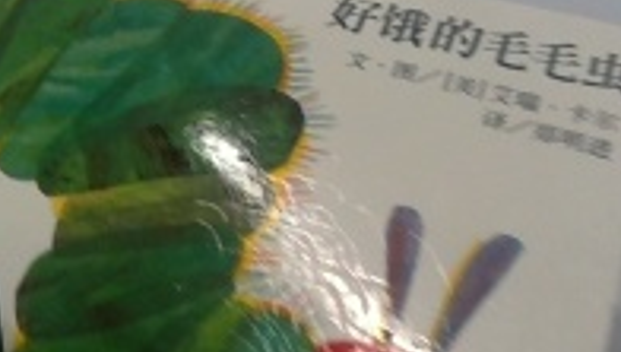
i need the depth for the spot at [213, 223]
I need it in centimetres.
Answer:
10.7
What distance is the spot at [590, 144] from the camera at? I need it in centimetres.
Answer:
11.2
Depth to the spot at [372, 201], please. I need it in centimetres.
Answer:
10.7
